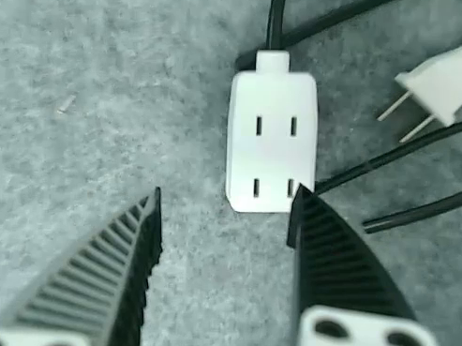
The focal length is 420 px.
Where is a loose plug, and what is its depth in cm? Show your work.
Location: (442, 84)
Opposite edges: (429, 58), (457, 109)
Size in pixels = sqrt((457 - 429)^2 + (109 - 58)^2) = 58 px
Actual size: about 2.1 cm
Distance = focal length * actual size / size in pixels = 420 * 2.1 / 58 = 15.2 cm
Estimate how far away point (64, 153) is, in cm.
16.7
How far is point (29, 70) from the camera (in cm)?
16.4
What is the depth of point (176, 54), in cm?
16.2
